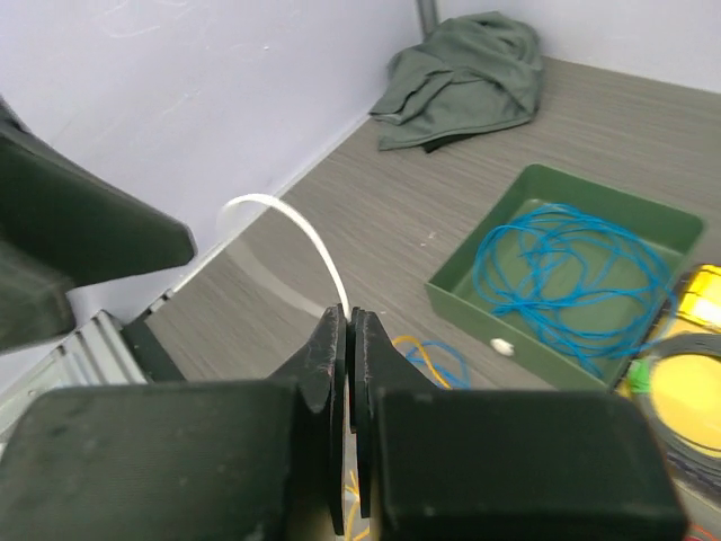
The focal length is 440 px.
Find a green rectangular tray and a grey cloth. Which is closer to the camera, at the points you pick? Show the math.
Green rectangular tray: at (669, 230), depth ≈ 43.0 cm
Grey cloth: at (471, 79), depth ≈ 62.5 cm
Compare the depths: 43.0 < 62.5
Closer to the camera: green rectangular tray
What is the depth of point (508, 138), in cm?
60.4
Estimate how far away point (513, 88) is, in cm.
59.2
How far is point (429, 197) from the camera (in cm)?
58.5
